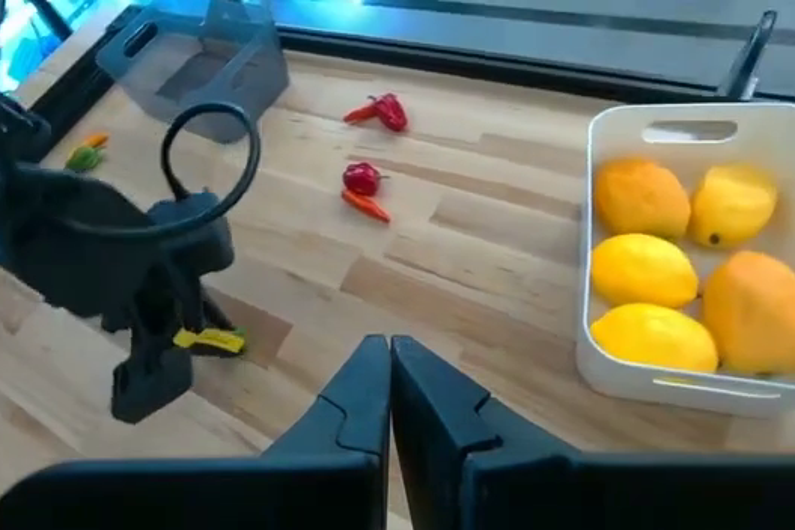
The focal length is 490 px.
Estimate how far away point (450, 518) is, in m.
0.065
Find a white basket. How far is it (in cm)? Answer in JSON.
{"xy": [777, 140], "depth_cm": 32.4}
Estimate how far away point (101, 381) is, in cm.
43.5
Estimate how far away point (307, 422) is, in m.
0.067
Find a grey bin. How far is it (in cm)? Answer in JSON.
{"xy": [194, 53], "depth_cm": 66.1}
